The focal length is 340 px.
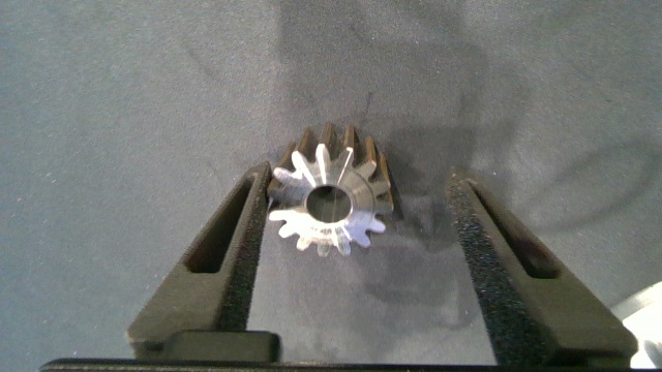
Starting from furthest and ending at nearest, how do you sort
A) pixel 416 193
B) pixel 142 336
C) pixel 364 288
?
pixel 364 288, pixel 416 193, pixel 142 336

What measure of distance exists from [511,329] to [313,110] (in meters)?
0.091

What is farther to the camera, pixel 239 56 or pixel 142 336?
pixel 239 56

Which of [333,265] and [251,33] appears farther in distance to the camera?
[333,265]

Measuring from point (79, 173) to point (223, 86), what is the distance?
0.077 m

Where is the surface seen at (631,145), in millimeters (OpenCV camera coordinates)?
(111, -15, 123)

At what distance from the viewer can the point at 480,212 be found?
0.097 m

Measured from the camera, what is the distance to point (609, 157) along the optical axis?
0.412ft

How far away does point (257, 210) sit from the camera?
0.102 m

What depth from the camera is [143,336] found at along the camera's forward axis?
0.063 metres

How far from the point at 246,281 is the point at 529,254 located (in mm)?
73

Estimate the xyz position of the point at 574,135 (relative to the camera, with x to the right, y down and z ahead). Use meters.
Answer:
(0.090, -0.018, 0.123)

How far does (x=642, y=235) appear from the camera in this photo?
0.458 feet

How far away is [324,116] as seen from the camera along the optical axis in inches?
4.90

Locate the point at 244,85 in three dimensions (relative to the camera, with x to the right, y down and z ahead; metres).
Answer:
(-0.031, -0.036, 0.121)

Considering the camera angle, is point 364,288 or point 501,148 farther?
point 364,288

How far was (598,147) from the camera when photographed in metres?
0.124

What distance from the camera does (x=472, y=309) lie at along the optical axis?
0.534 feet

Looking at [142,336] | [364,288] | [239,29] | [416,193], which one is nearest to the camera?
[142,336]

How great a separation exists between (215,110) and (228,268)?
7.1cm

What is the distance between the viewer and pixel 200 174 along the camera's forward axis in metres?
0.138

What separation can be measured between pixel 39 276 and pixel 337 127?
17.1 centimetres

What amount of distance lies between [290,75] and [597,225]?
0.139 m
